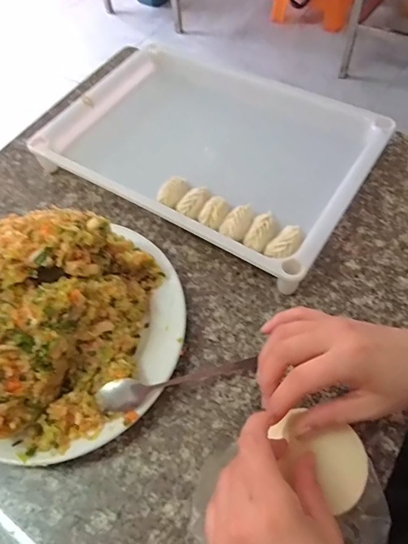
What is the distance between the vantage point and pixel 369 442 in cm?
35.1

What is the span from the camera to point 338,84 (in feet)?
5.870

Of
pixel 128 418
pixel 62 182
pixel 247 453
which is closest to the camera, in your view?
pixel 247 453

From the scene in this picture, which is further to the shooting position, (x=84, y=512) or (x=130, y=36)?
(x=130, y=36)

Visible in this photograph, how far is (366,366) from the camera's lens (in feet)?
0.879

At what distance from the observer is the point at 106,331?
360 mm

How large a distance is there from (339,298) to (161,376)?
0.197m

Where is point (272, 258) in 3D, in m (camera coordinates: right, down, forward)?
(0.068, -0.014, 0.406)

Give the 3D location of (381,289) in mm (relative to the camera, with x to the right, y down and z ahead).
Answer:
(184, 18, 423)

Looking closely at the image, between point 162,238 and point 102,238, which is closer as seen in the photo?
point 102,238

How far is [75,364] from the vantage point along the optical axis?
1.184 ft

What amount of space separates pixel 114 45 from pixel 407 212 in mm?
2300

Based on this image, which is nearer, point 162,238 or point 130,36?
point 162,238

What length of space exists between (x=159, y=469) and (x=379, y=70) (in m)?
1.895

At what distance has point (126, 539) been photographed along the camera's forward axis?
32.5 cm

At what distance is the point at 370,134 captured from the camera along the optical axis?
49.5cm

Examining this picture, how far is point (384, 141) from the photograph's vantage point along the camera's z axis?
1.606 feet

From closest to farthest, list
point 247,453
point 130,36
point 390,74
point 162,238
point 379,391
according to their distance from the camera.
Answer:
point 247,453
point 379,391
point 162,238
point 390,74
point 130,36

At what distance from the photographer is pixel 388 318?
1.329ft

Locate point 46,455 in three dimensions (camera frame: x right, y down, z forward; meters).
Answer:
(-0.130, 0.152, 0.339)

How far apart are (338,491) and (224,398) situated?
126 millimetres

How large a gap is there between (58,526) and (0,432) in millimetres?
93

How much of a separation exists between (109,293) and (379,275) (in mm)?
278
